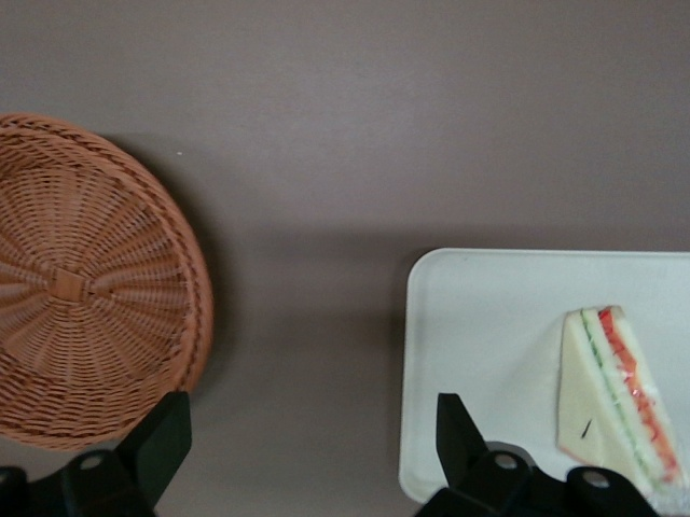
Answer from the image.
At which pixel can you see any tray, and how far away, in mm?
[474, 323], 391 millimeters

